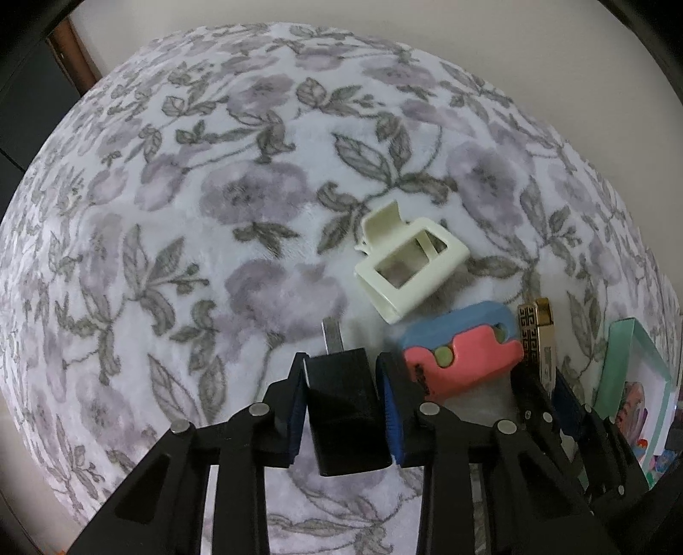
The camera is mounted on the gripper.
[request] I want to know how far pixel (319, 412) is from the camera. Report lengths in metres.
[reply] Approx. 0.095 metres.
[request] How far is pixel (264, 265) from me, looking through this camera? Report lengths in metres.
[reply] Approx. 0.141 metres.
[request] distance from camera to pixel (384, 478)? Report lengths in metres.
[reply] Approx. 0.119 metres.
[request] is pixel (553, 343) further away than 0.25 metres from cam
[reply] No.
